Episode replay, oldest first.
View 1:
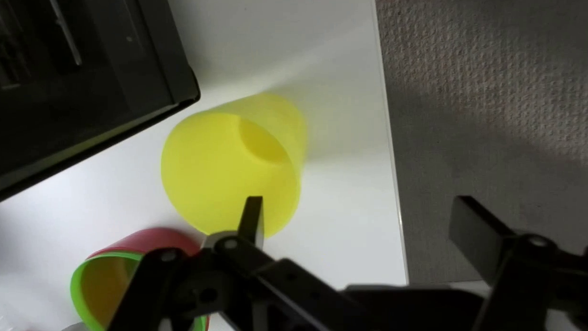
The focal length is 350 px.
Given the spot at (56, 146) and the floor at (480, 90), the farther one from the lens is the floor at (480, 90).
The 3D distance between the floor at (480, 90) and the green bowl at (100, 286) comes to 0.937 m.
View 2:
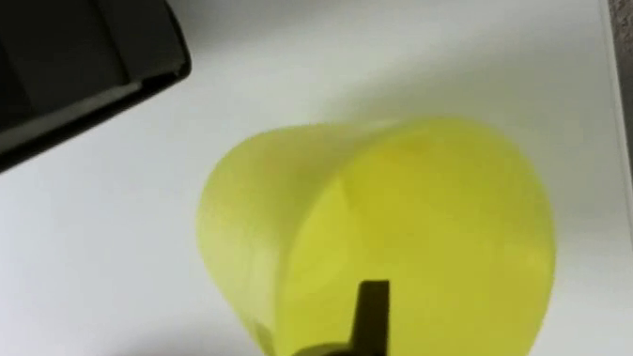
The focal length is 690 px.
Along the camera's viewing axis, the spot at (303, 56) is 0.219 m out.
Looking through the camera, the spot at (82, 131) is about 0.185 m away.
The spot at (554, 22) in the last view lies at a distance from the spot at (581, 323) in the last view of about 0.103 m.
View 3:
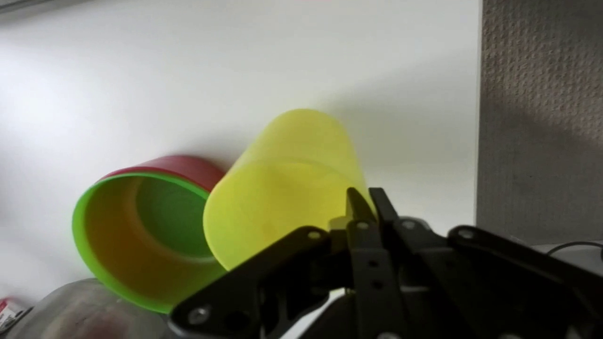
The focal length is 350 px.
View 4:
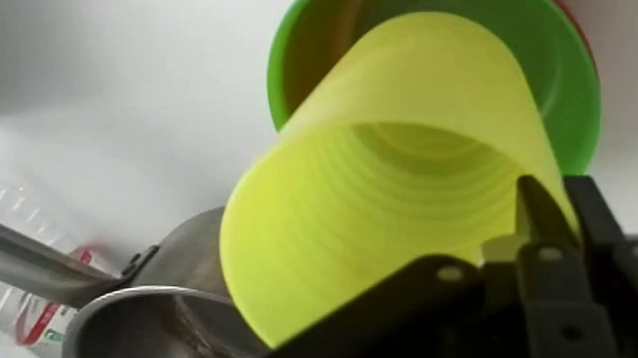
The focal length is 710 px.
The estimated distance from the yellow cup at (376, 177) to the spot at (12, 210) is 0.268 m.
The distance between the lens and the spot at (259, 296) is 0.177 m.
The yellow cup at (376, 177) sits 0.225 m from the camera.
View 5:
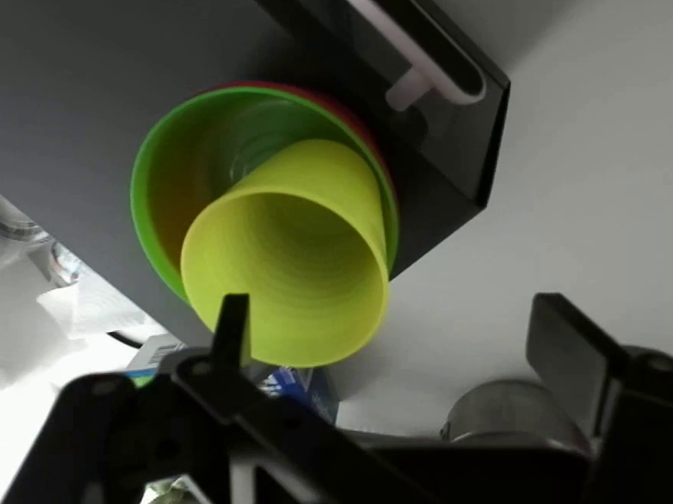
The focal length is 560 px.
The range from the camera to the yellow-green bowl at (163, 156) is 0.265 m.
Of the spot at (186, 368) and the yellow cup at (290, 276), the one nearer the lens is the spot at (186, 368).
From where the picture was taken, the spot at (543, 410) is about 0.528 m away.
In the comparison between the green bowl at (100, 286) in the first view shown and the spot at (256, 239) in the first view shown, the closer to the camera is the spot at (256, 239) in the first view shown.
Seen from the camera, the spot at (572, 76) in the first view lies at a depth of 0.855 m.
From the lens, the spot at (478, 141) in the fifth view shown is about 0.320 m away.
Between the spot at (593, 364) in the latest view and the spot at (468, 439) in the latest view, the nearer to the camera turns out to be the spot at (593, 364) in the latest view.
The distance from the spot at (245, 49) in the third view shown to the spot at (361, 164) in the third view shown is 0.109 m.
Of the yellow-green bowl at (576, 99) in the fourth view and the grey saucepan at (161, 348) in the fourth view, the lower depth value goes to the yellow-green bowl.
